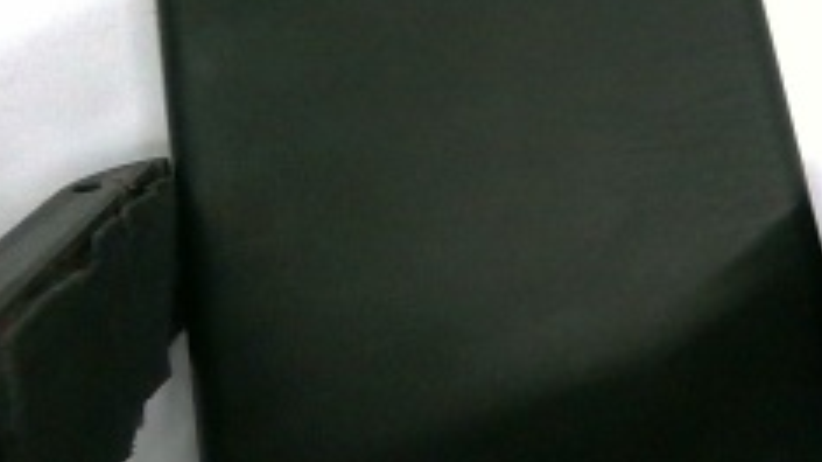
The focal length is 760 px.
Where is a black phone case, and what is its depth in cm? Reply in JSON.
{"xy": [519, 379], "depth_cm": 8.3}
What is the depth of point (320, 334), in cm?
8.4
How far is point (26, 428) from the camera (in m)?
0.058
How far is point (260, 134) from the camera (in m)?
0.089
